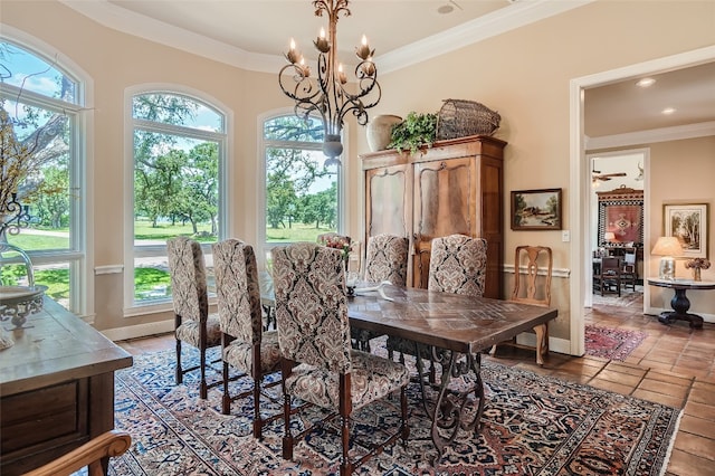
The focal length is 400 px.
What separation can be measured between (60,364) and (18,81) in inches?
141

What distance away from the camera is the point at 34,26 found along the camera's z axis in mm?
3523

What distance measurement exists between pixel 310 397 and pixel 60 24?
13.5 ft

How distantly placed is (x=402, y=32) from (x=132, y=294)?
4.19 meters

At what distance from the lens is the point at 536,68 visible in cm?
398

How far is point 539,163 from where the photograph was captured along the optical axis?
3.99 meters

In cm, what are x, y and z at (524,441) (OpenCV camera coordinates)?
(94, 115, 227)

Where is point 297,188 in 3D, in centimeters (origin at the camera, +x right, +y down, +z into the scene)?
(-83, -69, 556)

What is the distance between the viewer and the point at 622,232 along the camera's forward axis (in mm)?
9898

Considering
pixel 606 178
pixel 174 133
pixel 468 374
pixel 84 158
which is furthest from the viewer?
pixel 606 178

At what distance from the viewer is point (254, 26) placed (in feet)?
14.5

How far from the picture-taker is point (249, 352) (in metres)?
2.39

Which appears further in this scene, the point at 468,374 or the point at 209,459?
the point at 468,374

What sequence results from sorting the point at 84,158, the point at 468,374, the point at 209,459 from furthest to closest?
the point at 84,158
the point at 468,374
the point at 209,459

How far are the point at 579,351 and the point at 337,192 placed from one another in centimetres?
355

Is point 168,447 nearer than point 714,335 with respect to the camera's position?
Yes

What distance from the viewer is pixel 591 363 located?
3.63m

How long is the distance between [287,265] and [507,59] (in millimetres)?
3533

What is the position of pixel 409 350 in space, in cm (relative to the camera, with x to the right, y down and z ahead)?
(36, 78, 277)

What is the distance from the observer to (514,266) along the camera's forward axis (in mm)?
4121

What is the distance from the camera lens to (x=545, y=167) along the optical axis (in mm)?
3941

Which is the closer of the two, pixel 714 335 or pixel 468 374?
pixel 468 374

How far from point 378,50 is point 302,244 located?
4032mm
